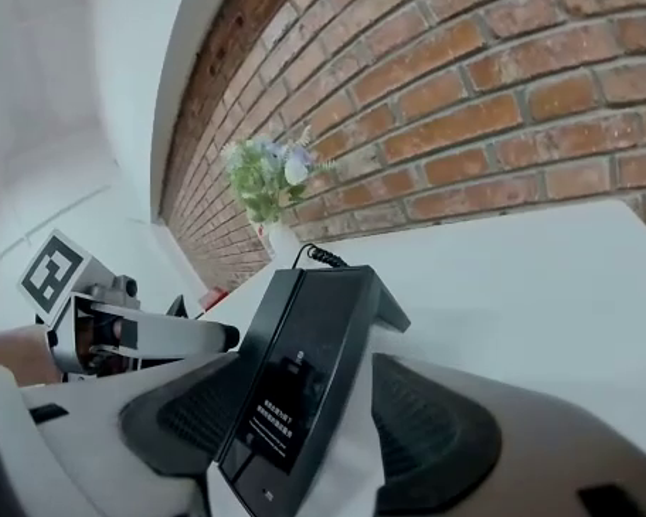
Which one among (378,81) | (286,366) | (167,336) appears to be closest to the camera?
(167,336)

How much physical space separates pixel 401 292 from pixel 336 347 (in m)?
0.18

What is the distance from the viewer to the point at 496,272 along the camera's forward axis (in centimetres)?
22.3

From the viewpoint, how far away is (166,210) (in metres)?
1.76

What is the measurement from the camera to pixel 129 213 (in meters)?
1.96

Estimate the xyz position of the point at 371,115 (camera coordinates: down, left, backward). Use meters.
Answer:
(-0.256, -0.093, -0.341)

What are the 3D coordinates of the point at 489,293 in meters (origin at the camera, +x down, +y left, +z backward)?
(0.039, -0.182, -0.205)

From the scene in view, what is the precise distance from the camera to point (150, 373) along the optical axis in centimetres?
5.5

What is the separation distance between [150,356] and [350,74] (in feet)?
1.56

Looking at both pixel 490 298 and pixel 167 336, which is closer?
pixel 167 336

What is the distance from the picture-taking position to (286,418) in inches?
4.81

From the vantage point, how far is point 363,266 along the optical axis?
16.1cm

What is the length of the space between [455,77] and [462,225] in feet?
0.78

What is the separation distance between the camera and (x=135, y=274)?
6.530 ft

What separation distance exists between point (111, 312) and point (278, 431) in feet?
0.46

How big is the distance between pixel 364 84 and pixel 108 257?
298.2 centimetres

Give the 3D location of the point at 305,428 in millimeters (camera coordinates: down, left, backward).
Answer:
(104, 8, -112)

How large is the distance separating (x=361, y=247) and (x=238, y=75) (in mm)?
558

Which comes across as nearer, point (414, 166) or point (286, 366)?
point (286, 366)

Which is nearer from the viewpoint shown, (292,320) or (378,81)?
(292,320)

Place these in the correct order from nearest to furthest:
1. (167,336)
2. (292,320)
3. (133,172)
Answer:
(167,336) → (292,320) → (133,172)

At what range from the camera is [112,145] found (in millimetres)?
1599

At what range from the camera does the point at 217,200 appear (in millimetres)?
906
